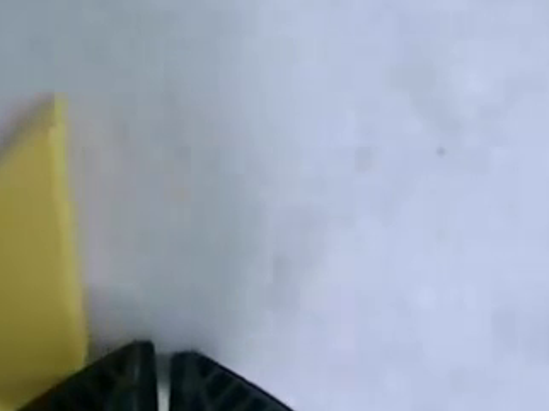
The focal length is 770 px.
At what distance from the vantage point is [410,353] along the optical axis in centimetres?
11.5

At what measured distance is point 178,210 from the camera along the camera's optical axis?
0.339 feet

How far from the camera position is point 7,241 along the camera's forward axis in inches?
4.19

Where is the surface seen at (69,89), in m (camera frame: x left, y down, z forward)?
(0.025, -0.014, 0.094)

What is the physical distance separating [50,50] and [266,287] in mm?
44

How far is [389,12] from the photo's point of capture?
8.9 cm

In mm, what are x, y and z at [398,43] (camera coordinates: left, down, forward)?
(-14, -18, 91)

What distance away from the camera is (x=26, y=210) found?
103 millimetres

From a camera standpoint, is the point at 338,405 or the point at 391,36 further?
the point at 338,405

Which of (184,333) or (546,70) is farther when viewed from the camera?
(184,333)

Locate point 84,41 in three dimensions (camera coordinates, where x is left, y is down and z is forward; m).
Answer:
(0.022, -0.019, 0.091)

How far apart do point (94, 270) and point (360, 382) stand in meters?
0.045

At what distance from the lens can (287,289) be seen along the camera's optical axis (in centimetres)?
11.0

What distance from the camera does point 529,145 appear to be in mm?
97

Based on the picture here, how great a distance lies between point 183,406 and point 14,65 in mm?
54

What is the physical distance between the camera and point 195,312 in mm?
113

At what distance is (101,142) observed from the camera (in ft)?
0.321

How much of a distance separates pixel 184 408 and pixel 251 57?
0.172 feet

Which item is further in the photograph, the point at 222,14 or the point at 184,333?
the point at 184,333

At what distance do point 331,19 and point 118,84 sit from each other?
0.026 m

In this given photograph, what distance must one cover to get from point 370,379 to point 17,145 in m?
0.063
